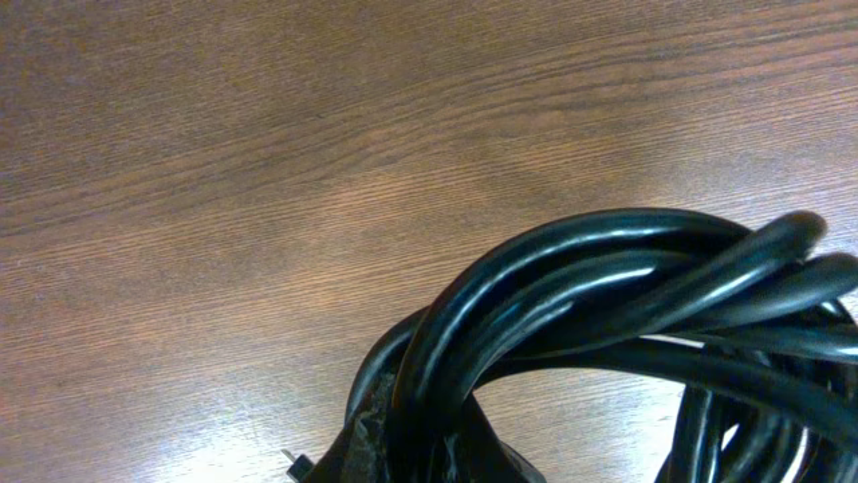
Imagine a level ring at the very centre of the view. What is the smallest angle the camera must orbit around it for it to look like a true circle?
6 degrees
